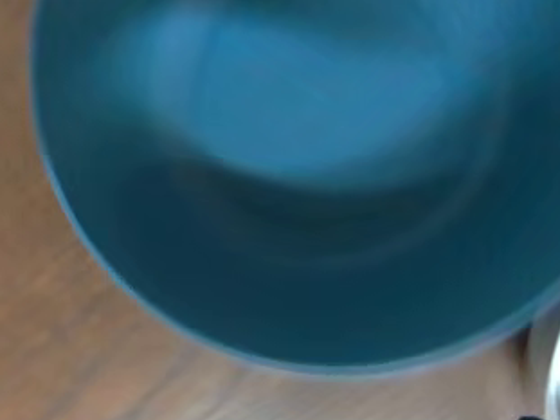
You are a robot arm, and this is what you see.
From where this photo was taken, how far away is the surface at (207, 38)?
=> about 21.7 centimetres
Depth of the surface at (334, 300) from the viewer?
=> about 19.5 centimetres
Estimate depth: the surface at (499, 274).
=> about 17.9 centimetres
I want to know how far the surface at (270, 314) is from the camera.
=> about 18.3 centimetres
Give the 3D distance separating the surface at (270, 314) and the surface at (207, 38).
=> about 10.5 centimetres
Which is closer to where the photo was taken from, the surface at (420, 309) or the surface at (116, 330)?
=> the surface at (420, 309)
